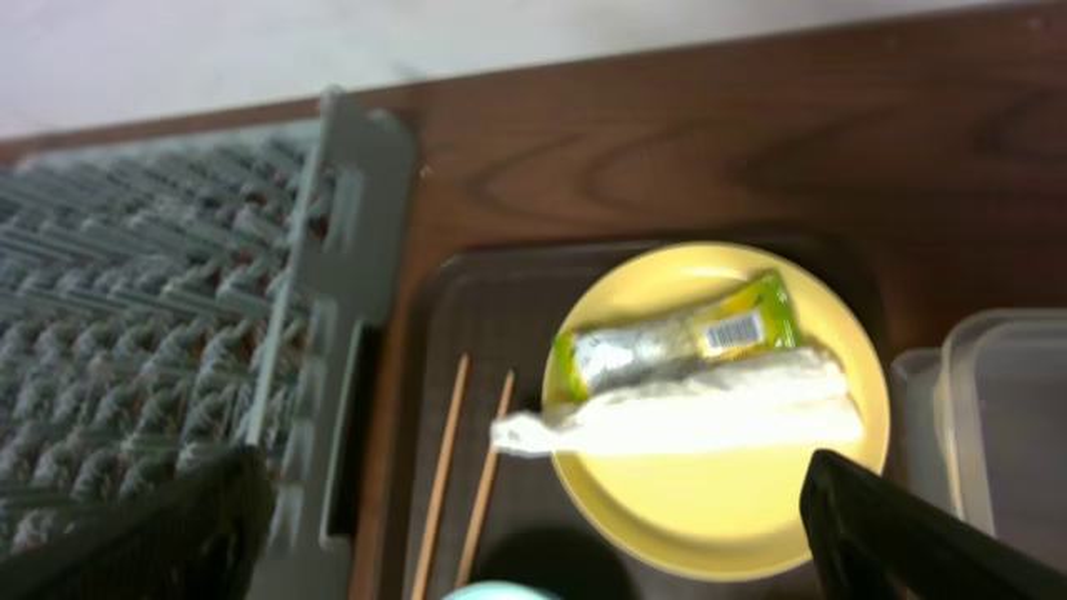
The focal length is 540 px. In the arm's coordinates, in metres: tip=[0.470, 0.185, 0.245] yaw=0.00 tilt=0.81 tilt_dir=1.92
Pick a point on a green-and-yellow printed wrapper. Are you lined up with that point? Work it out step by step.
Green-and-yellow printed wrapper: at (742, 325)
Going straight down, the gripper lands at: (673, 481)
Error right in the image ≈ 0.047 m
Error up in the image ≈ 0.084 m
Image right, in the arm's axes = (cos(yaw), sin(yaw)) = (cos(0.00), sin(0.00)) = (1.000, 0.000)
Image up, in the arm's axes = (-sin(yaw), cos(yaw)) = (0.000, 1.000)
Move = error right × image right + error up × image up = 0.047 × (1.000, 0.000) + 0.084 × (0.000, 1.000) = (0.047, 0.084) m
New position = tip + move = (0.470, 0.185) + (0.047, 0.084) = (0.517, 0.269) m
Distance to move = √(0.047² + 0.084²) = 0.096 m
Lined up (within 0.02 m)? 0.096 ≥ 0.02, so no
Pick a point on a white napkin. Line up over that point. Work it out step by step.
White napkin: at (769, 399)
Going straight down, the gripper lands at: (673, 481)
Error right in the image ≈ 0.056 m
Error up in the image ≈ 0.043 m
Image right, in the arm's axes = (cos(yaw), sin(yaw)) = (cos(0.00), sin(0.00)) = (1.000, 0.000)
Image up, in the arm's axes = (-sin(yaw), cos(yaw)) = (0.000, 1.000)
Move = error right × image right + error up × image up = 0.056 × (1.000, 0.000) + 0.043 × (0.000, 1.000) = (0.056, 0.043) m
New position = tip + move = (0.470, 0.185) + (0.056, 0.043) = (0.526, 0.228) m
Distance to move = √(0.056² + 0.043²) = 0.071 m
Lined up to begin with (within 0.02 m)? 0.071 ≥ 0.02, so no
